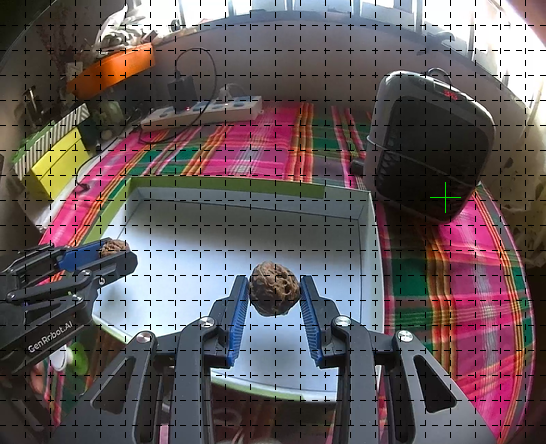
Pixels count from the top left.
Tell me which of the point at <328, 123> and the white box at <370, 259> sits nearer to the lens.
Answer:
The white box at <370, 259>
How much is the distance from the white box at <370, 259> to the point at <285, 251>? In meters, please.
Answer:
~0.065 m
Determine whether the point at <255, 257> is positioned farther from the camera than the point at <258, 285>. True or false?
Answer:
True
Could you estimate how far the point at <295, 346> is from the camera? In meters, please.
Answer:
~0.121 m
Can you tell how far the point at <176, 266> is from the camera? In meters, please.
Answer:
~0.161 m
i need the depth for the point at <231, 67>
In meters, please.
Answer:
~0.378 m
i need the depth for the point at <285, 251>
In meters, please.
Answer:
~0.165 m
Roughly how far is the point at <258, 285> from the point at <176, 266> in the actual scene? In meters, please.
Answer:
~0.091 m
